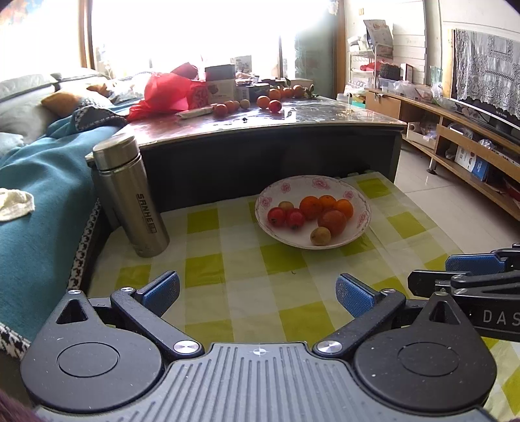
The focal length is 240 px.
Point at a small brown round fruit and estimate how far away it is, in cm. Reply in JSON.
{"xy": [320, 236], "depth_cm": 32.0}
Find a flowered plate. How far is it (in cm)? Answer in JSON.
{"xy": [291, 189], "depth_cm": 43.0}
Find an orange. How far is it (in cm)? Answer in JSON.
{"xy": [344, 205], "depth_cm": 35.6}
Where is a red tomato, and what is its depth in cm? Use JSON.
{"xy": [277, 214], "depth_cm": 36.1}
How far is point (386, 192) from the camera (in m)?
0.425
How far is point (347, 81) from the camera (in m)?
2.201
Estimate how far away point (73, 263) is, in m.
0.274
